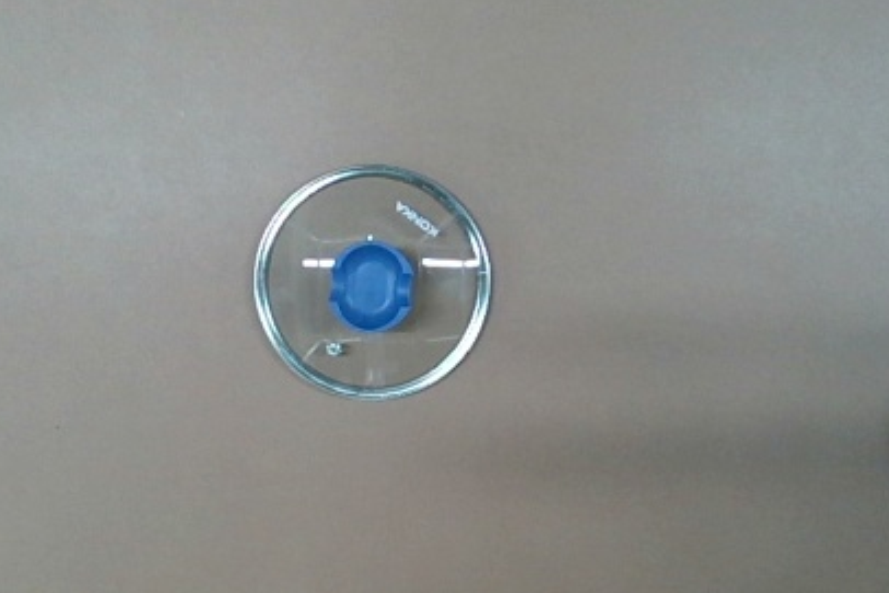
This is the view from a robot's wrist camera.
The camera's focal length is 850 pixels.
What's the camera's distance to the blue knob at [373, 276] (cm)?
roughly 57 centimetres
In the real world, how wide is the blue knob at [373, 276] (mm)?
roughly 56 millimetres
